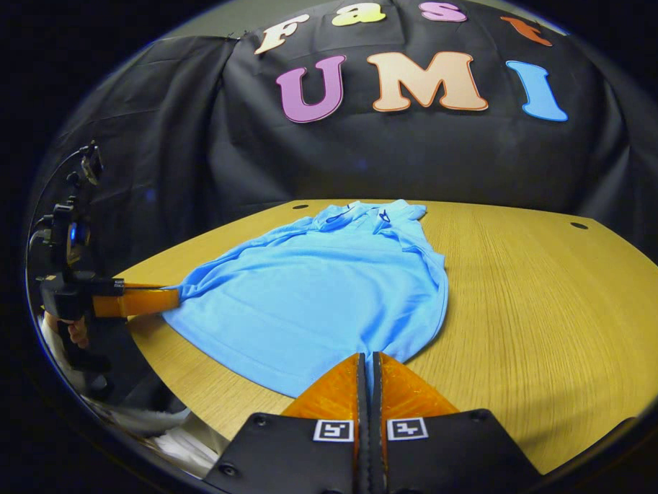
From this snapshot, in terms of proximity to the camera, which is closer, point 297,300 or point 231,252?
point 297,300

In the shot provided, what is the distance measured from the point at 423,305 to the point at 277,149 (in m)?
0.827

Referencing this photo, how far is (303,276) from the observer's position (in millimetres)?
293

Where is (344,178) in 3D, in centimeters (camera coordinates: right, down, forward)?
(4.6, -26.7, 76.2)

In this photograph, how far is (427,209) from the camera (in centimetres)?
56.0

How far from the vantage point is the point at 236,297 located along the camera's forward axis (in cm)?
26.2

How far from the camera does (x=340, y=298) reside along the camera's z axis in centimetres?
23.9

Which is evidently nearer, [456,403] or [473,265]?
[456,403]

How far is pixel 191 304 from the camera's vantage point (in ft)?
0.819

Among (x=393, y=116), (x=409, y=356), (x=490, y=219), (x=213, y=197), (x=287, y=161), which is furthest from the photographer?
(x=213, y=197)

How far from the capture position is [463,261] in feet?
0.895

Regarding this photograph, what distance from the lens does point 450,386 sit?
4.45 inches

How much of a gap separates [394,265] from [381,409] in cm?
23.4

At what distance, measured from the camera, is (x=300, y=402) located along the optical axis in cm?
8.3

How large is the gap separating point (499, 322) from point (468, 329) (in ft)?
0.112

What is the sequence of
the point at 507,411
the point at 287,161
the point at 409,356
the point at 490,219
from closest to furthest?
the point at 507,411, the point at 409,356, the point at 490,219, the point at 287,161

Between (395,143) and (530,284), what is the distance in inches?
24.03

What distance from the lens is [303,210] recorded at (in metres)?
0.687

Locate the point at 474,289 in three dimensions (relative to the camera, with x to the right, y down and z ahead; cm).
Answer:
(15.8, 5.2, 21.2)

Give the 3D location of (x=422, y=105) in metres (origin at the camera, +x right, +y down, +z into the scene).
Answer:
(0.259, -0.501, 0.538)

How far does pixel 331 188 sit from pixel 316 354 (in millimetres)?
713

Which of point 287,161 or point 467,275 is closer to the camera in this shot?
point 467,275
